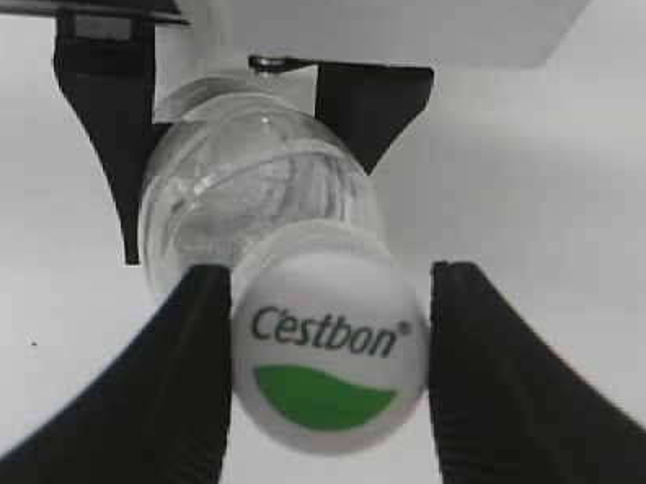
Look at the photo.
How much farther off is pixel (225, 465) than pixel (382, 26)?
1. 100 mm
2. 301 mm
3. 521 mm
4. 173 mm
4
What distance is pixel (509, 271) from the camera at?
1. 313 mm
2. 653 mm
1
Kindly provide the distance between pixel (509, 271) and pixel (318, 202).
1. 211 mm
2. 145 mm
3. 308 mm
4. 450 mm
2
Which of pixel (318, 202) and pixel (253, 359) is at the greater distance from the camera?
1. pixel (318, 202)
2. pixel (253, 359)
1
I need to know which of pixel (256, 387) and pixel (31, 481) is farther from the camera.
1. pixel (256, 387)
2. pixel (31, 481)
1
